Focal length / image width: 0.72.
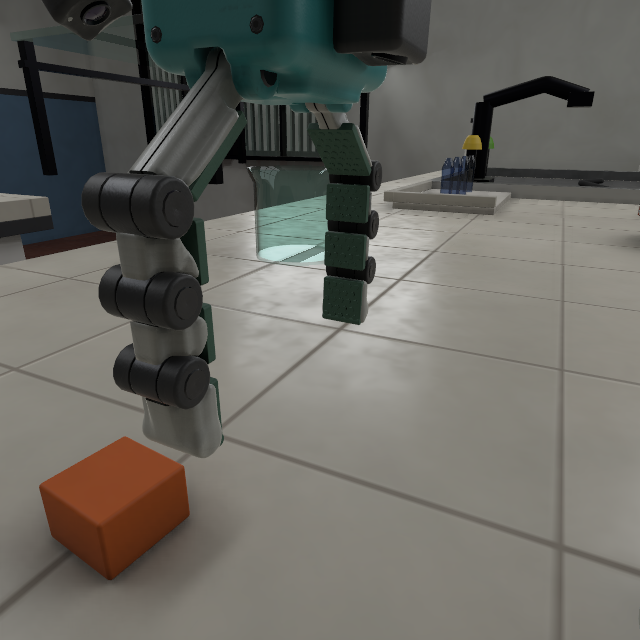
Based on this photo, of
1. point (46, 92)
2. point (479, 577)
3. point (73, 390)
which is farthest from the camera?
point (46, 92)

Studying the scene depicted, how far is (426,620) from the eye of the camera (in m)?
0.20

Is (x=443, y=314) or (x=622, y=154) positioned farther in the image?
(x=622, y=154)

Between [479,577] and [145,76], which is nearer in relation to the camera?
[479,577]

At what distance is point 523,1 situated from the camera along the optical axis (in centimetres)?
352.0

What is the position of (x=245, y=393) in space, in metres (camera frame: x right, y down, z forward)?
(-0.061, 0.060, 0.379)

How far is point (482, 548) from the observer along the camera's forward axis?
0.24m

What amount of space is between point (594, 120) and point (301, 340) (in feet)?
13.26

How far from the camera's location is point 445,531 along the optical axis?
24.6 cm

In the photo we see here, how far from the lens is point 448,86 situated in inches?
154.53

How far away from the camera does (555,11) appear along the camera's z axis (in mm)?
3456

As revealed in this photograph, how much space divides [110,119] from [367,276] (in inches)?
253.82

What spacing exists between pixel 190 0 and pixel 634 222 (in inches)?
55.20

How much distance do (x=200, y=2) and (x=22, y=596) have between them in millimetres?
247

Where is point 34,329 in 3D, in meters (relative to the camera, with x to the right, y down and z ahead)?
(-0.309, 0.010, 0.505)

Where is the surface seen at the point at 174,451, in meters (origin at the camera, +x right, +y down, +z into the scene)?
(-0.096, 0.087, 0.308)

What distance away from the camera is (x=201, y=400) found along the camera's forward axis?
0.444 ft

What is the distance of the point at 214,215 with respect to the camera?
541.9 centimetres

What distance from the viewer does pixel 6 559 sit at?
22.8cm

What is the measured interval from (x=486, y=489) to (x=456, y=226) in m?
0.96

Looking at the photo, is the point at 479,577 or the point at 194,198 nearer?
the point at 194,198

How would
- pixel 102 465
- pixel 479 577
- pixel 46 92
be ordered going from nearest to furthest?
pixel 479 577 → pixel 102 465 → pixel 46 92

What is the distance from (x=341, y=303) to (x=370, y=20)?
0.14m
